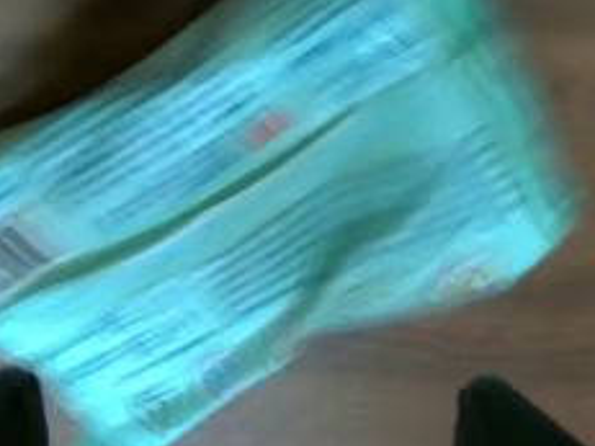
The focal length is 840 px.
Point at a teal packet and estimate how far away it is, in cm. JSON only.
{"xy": [302, 186], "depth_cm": 15.7}
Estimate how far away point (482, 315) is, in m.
0.194
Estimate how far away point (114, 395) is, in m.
0.171
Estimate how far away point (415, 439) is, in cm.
20.9
